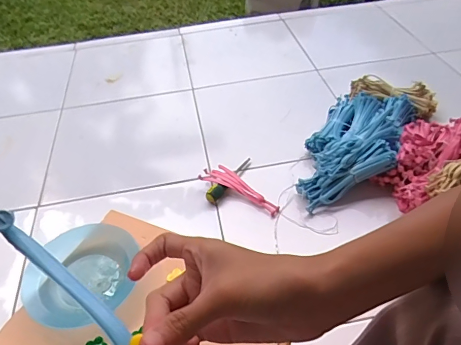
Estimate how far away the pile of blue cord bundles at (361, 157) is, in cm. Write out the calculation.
Opposite edges: (295, 185), (416, 114)
Actual span ≈ 32.7 cm
Apparent span = √((416 − 295)² + (185 − 114)²) = 140 px
Focal length ≈ 390 px
Depth = focal length × actual span ÷ apparent span = 390 × 32.7 ÷ 140 = 91.1 cm
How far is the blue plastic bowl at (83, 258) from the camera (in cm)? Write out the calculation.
Opposite edges: (21, 283), (135, 283)
Actual span ≈ 13.4 cm
Apparent span = 135 − 21 = 114 px
Depth = focal length × actual span ÷ apparent span = 390 × 13.4 ÷ 114 = 45.8 cm
